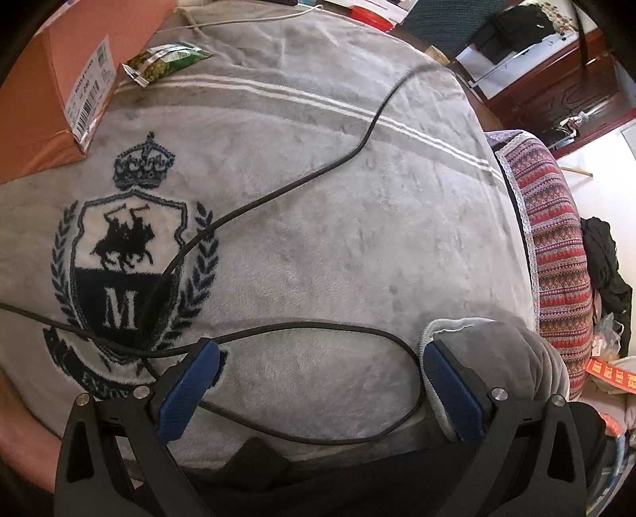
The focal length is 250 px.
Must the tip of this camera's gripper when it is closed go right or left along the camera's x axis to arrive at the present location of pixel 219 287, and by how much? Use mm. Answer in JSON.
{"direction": "left", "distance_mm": 58}

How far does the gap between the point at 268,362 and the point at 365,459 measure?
0.12 meters

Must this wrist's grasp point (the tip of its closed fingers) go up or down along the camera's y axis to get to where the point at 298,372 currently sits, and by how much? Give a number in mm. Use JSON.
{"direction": "down", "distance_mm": 31}

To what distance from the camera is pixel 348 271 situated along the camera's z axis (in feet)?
0.58

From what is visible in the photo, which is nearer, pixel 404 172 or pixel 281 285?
pixel 281 285

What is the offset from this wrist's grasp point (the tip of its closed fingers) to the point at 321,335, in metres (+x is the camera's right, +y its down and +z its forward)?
(0.004, 0.009, 0.029)

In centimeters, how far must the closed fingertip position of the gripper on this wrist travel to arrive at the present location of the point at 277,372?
4.1

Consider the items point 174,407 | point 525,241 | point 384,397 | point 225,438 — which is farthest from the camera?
point 525,241

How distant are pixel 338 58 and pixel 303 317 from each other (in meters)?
0.31

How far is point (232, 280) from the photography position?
0.475 feet

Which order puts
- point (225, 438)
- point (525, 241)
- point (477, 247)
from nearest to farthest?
point (225, 438) < point (477, 247) < point (525, 241)

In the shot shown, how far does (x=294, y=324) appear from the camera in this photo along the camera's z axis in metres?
0.15

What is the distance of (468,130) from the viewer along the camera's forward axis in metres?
0.30

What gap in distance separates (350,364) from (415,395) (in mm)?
76

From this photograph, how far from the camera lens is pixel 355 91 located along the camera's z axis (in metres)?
0.22

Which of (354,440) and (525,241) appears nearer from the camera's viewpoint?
(354,440)

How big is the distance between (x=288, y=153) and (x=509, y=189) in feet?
4.26

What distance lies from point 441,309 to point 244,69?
301 mm

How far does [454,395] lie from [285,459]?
114 millimetres

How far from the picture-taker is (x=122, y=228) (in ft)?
0.40

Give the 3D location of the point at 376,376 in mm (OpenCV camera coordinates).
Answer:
(45, 80, 170)

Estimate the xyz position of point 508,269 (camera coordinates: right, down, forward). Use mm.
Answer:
(267, 0, 266)

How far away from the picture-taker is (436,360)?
0.314 ft

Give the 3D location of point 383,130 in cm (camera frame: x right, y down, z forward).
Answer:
(7.1, -14.7, 22.4)

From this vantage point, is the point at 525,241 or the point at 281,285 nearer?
the point at 281,285

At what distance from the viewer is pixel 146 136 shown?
0.13 meters

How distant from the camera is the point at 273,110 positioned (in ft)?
0.59
